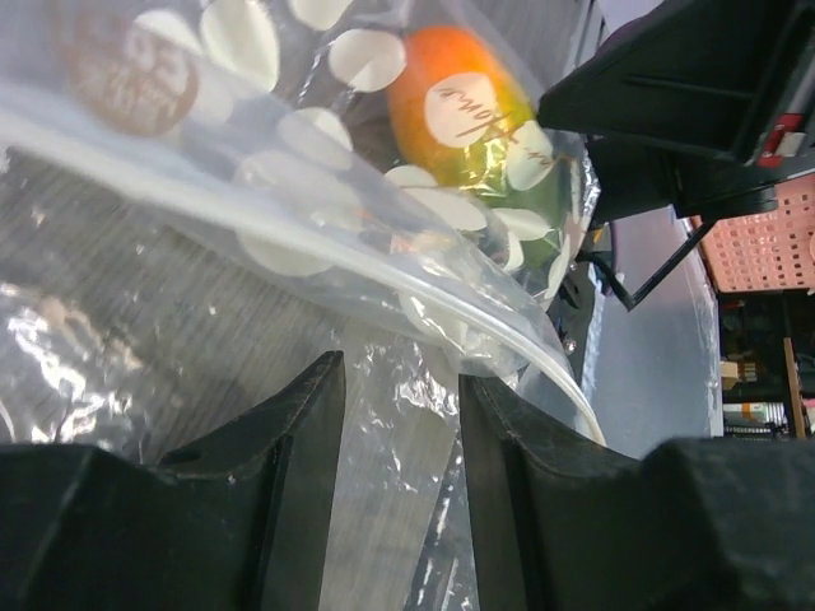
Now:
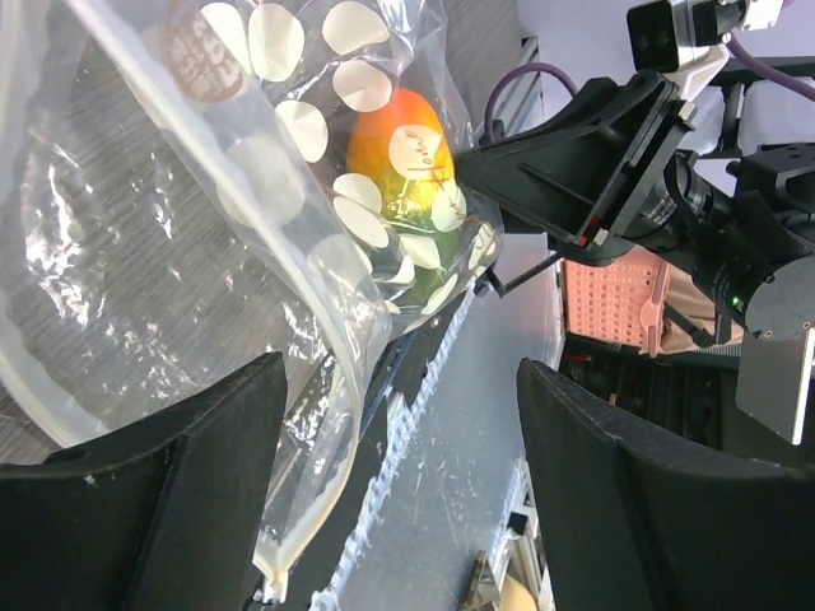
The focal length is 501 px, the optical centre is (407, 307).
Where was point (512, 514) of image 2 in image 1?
hidden
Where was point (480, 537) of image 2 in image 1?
hidden
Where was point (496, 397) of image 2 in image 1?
[662, 401]
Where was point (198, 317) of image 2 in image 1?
hidden
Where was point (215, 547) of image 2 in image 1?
on the gripper
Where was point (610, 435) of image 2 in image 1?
on the gripper
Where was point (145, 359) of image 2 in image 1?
hidden
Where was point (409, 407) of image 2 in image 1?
hidden
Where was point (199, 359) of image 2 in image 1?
hidden
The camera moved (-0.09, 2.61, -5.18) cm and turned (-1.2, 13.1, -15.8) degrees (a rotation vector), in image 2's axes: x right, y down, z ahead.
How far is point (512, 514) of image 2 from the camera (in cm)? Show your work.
Match in image 1: hidden, so can't triangulate
Estimated depth ≈ 69.7 cm
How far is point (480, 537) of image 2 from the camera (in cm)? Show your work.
Match in image 1: hidden, so can't triangulate
Estimated depth ≈ 58.5 cm
